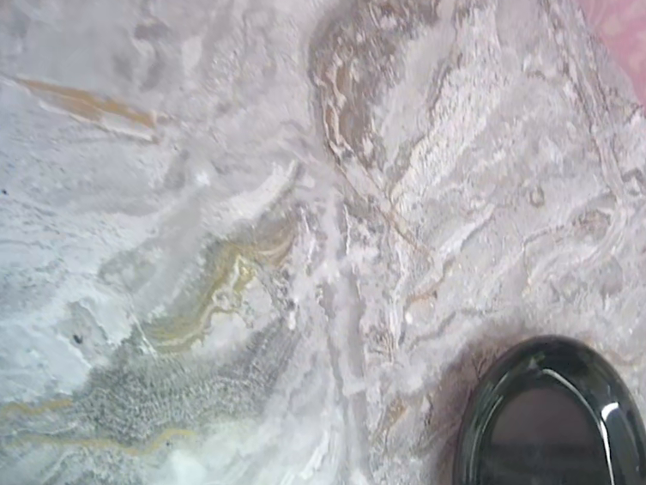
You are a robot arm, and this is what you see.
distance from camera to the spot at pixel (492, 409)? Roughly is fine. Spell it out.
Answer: two hundred eighty-three millimetres
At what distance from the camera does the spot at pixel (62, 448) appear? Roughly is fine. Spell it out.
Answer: two hundred twenty millimetres
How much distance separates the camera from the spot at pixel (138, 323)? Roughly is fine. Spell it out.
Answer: two hundred forty-one millimetres
